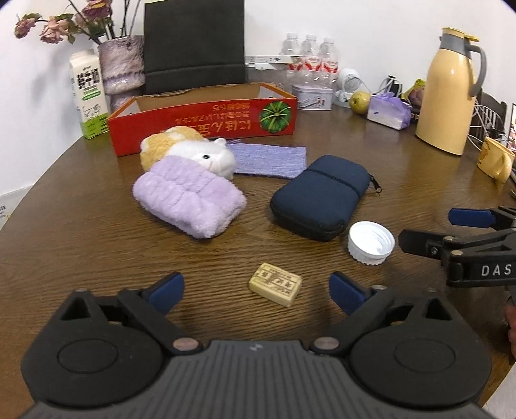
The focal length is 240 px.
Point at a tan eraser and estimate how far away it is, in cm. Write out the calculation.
Position in the image: (278, 285)
Edges: (253, 274), (297, 293)
Apparent span = sqrt((297 - 253)^2 + (293 - 274)^2) = 48 px
True span: about 3.2 cm
Depth = focal length * true span / apparent span = 240 * 3.2 / 48 = 16.0 cm
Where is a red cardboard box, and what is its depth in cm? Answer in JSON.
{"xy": [253, 109], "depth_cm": 36.8}
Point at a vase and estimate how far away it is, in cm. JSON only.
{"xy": [121, 55], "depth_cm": 40.9}
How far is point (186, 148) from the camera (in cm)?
24.5
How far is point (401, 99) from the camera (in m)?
0.685
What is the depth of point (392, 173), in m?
0.313
